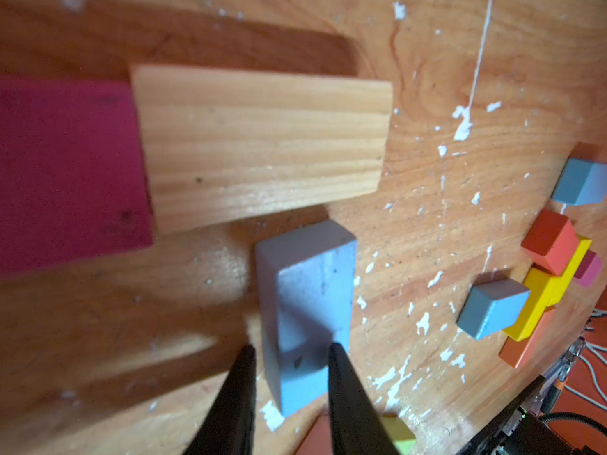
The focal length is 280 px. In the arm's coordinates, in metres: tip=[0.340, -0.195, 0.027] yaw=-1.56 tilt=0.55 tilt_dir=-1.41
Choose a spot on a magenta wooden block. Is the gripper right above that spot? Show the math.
Magenta wooden block: pixel (13, 177)
Where the gripper would land: (291, 358)
Gap right in the picture ≈ -0.050 m
Gap up in the picture ≈ 0.071 m
Picture right, in the arm's axes = (cos(yaw), sin(yaw)) = (cos(-1.56), sin(-1.56)) = (0.011, -1.000)
Picture up, in the arm's axes = (-sin(yaw), cos(yaw)) = (1.000, 0.011)
Move = gap right * picture right + gap up * picture up = -0.050 * (0.011, -1.000) + 0.071 * (1.000, 0.011) = (0.070, 0.051) m
Target = tip + move = (0.340, -0.195) + (0.070, 0.051) = (0.410, -0.144) m
Distance to move = sqrt(0.070^2 + 0.051^2) = 0.087 m
Lined up (within 0.02 m)? 0.087 >= 0.02, so no
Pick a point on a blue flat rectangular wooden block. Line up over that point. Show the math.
Blue flat rectangular wooden block: pixel (308, 300)
Where the gripper would land: (291, 358)
Gap right in the picture ≈ 0.002 m
Gap up in the picture ≈ 0.026 m
Picture right, in the arm's axes = (cos(yaw), sin(yaw)) = (cos(-1.56), sin(-1.56)) = (0.011, -1.000)
Picture up, in the arm's axes = (-sin(yaw), cos(yaw)) = (1.000, 0.011)
Move = gap right * picture right + gap up * picture up = 0.002 * (0.011, -1.000) + 0.026 * (1.000, 0.011) = (0.026, -0.002) m
Target = tip + move = (0.340, -0.195) + (0.026, -0.002) = (0.366, -0.197) m
Distance to move = sqrt(0.026^2 + (-0.002)^2) = 0.026 m
Already lined up (within 0.02 m)? 0.026 >= 0.02, so no
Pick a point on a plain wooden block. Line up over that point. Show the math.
Plain wooden block: pixel (259, 146)
Where the gripper would land: (291, 358)
Gap right in the picture ≈ -0.011 m
Gap up in the picture ≈ 0.071 m
Picture right, in the arm's axes = (cos(yaw), sin(yaw)) = (cos(-1.56), sin(-1.56)) = (0.011, -1.000)
Picture up, in the arm's axes = (-sin(yaw), cos(yaw)) = (1.000, 0.011)
Move = gap right * picture right + gap up * picture up = -0.011 * (0.011, -1.000) + 0.071 * (1.000, 0.011) = (0.071, 0.012) m
Target = tip + move = (0.340, -0.195) + (0.071, 0.012) = (0.411, -0.183) m
Distance to move = sqrt(0.071^2 + 0.012^2) = 0.072 m
Already lined up (within 0.02 m)? 0.072 >= 0.02, so no
